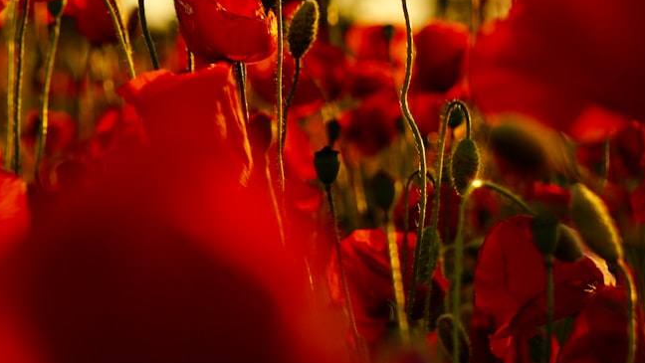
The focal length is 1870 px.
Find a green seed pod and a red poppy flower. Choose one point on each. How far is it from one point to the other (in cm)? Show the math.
Green seed pod: pixel (596, 225), depth ≈ 54.2 cm
Red poppy flower: pixel (525, 282), depth ≈ 67.9 cm
Offset in the image plane ≈ 3.9 cm
Depth offset = 67.9 − 54.2 = 13.7 cm
Total distance = √(offset in the image plane² + depth offset²) = √(3.9² + 13.7²) = 14.2 cm
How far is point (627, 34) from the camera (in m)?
0.507
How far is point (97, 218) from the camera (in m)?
0.432
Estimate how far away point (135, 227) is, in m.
0.431
